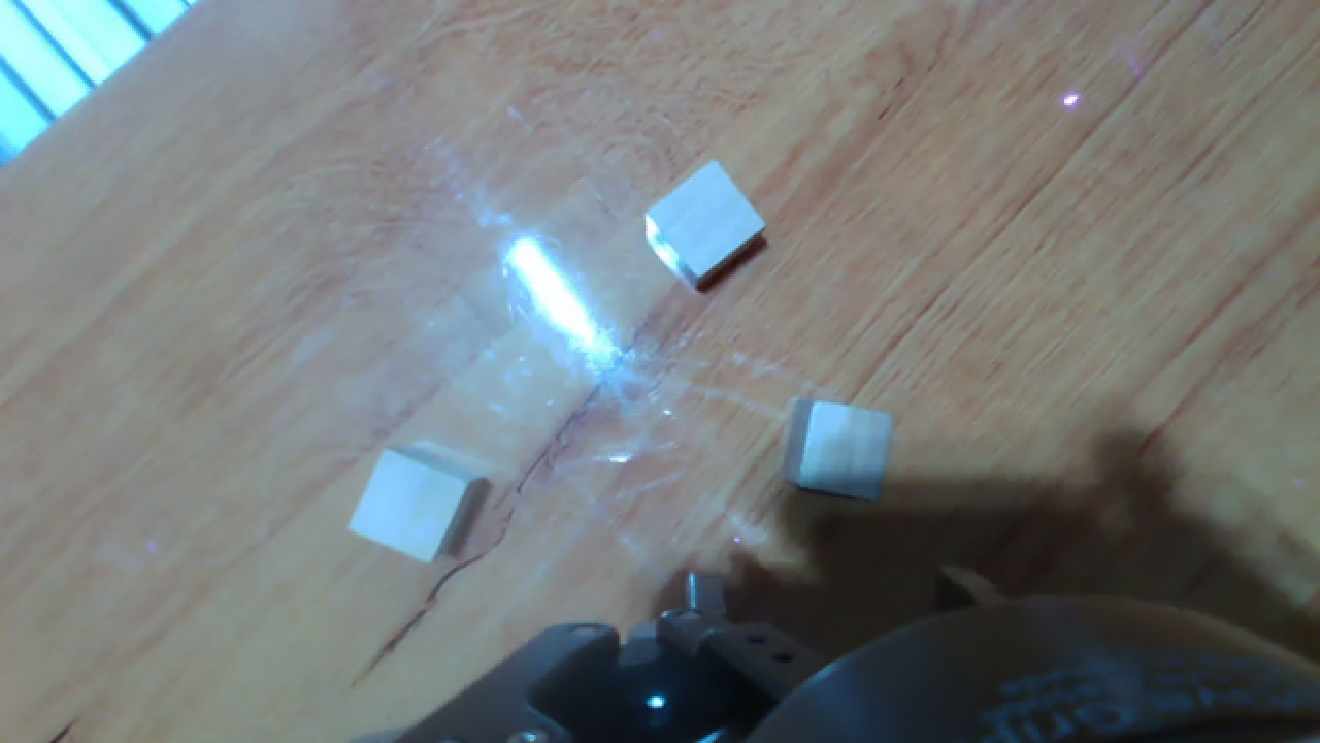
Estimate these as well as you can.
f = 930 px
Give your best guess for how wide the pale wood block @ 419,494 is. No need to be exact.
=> Close to 33 millimetres.
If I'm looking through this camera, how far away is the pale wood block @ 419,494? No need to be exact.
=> About 311 millimetres.
